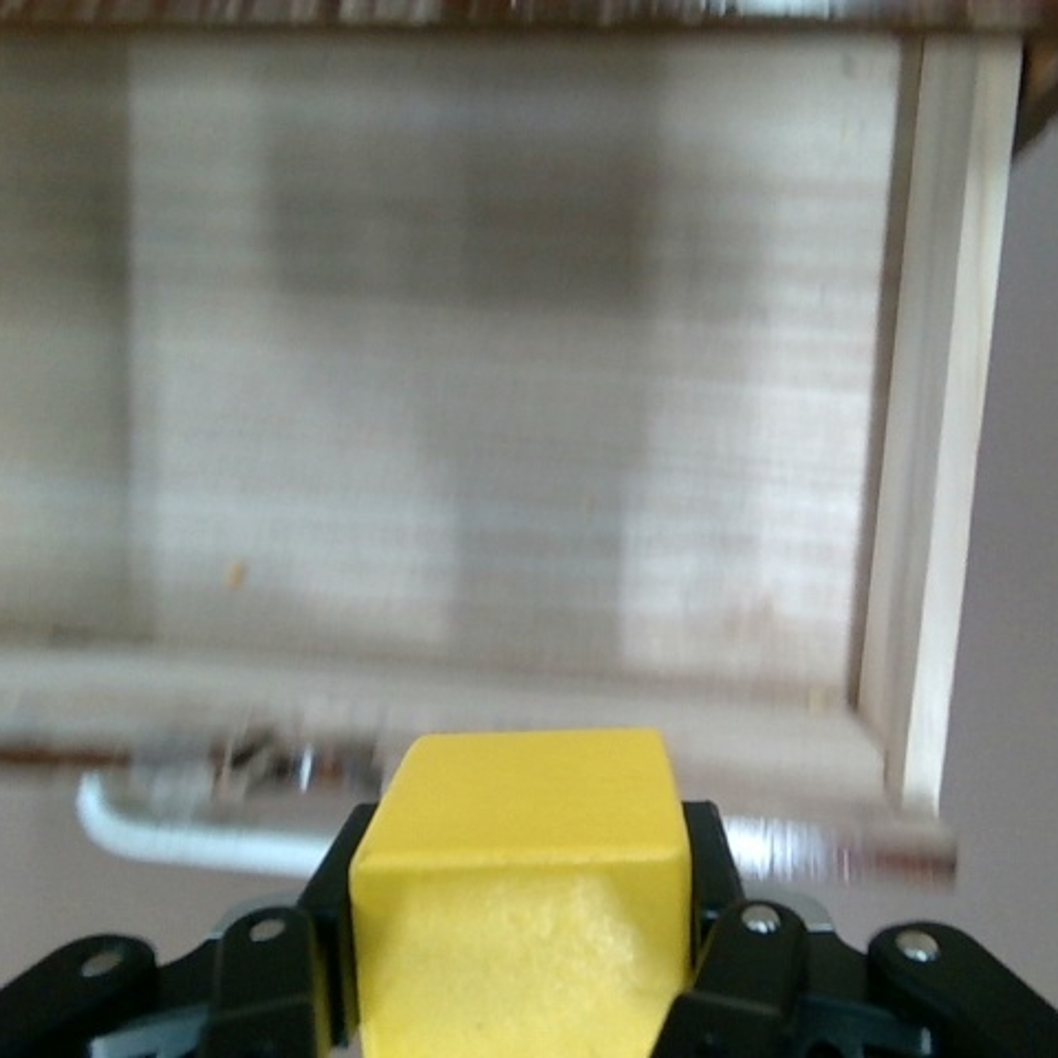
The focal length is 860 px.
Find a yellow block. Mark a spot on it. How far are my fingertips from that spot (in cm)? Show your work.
Where the fingertips would meet: pixel (535, 843), depth ≈ 16.4 cm
Yellow block: pixel (521, 869), depth ≈ 11.8 cm
Ahead = object depth - fingertip depth = 11.8 - 16.4 = -4.6 cm
Right of the fingertips ≈ 0.1 cm
Down from the fingertips ≈ -1.3 cm
Straight-line distance = √(ahead² + right² + down²) = √((-4.6)² + 0.1² + (-1.3)²) = 4.8 cm
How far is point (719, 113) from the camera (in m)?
0.25
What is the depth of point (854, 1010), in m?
0.10
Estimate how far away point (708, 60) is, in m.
0.25
